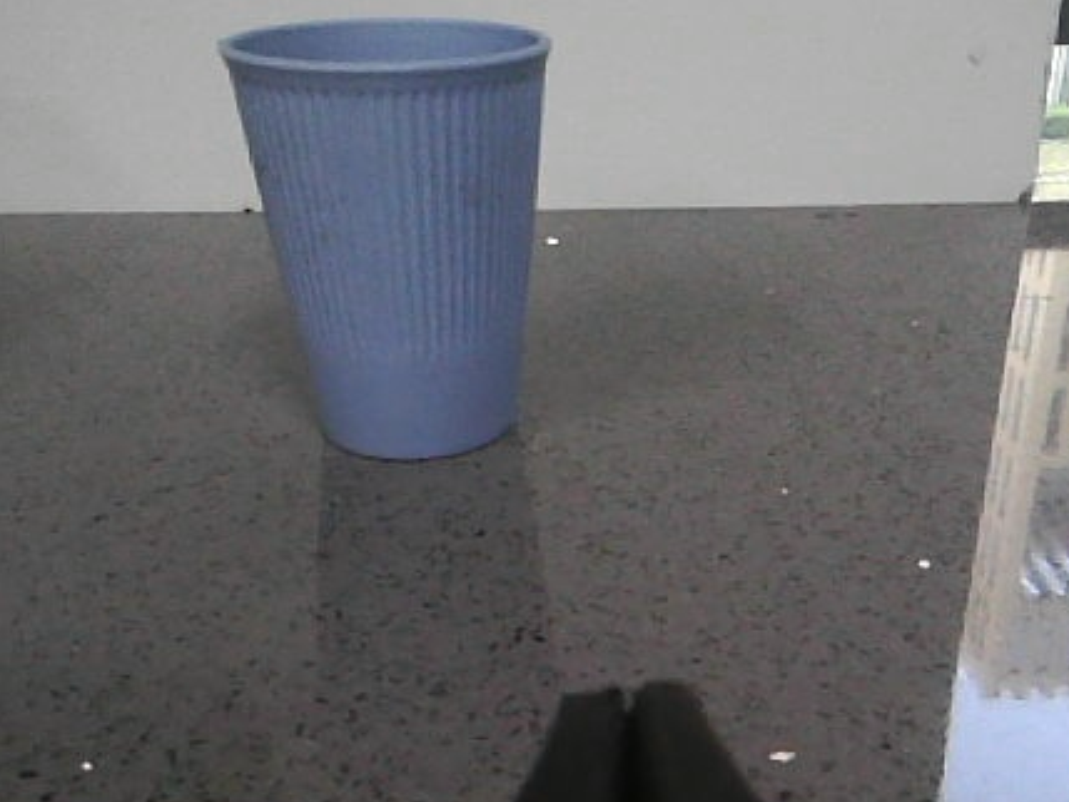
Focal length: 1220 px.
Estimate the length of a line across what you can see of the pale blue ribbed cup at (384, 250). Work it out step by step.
Actual size ≈ 12.5 cm
Endpoints: (384, 18), (384, 457)
Apparent size = 457 - 18 = 439 px
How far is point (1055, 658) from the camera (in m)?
0.258
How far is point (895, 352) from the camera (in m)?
0.414
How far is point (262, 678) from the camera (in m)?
0.249
